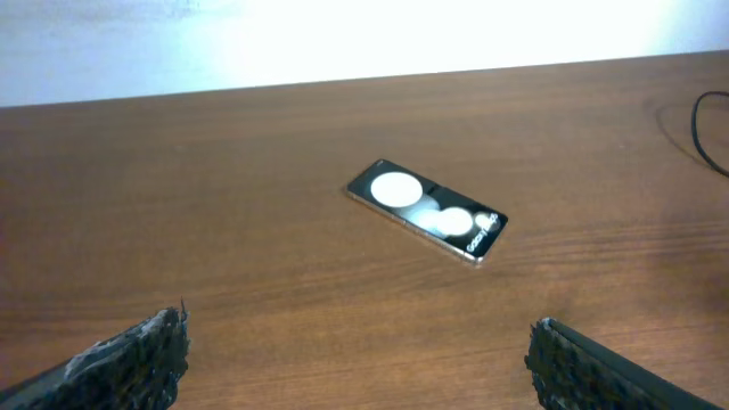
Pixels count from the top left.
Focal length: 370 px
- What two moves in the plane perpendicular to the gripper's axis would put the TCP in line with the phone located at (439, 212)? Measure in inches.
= 3.0 to the right, 4.1 down
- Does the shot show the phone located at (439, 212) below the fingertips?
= no
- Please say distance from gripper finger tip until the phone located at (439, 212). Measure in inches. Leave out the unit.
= 11.9
